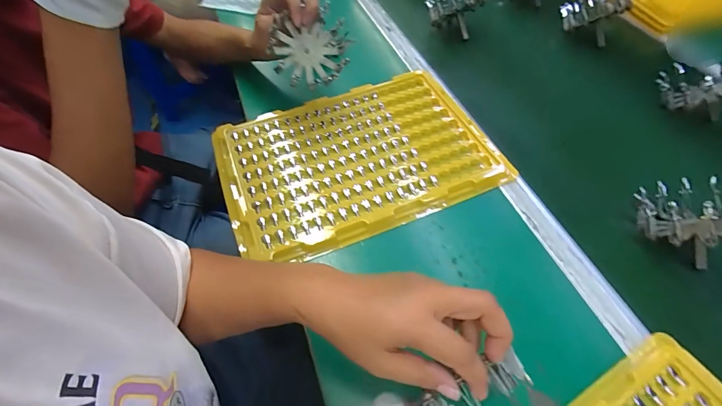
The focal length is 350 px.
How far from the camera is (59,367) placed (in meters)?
0.172

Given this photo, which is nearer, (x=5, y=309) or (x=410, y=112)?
(x=5, y=309)

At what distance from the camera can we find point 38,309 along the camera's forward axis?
0.552 ft

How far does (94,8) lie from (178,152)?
400 mm

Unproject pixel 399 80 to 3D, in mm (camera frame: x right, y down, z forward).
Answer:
(65, -205, 584)

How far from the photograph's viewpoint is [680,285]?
0.414m

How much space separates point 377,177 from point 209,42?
382 millimetres

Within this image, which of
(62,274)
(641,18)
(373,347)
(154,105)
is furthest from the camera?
(154,105)

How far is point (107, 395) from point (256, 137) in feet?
1.295

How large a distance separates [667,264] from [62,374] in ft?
1.906

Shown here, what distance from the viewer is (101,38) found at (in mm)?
325

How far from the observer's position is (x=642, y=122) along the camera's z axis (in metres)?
0.554

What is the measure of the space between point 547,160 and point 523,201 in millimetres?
170

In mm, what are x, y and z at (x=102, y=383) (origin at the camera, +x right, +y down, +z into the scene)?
(-139, 97, 187)

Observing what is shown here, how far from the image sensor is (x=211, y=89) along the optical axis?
5.098 feet

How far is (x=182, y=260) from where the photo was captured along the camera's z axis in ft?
1.026

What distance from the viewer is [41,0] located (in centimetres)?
29.3

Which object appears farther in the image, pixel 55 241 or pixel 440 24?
pixel 440 24

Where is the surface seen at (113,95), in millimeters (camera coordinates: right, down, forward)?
(-255, -110, 359)

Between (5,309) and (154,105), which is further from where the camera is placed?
(154,105)

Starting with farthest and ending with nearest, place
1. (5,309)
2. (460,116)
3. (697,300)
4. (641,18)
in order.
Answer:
(641,18)
(460,116)
(697,300)
(5,309)

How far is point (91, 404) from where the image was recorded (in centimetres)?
17.8
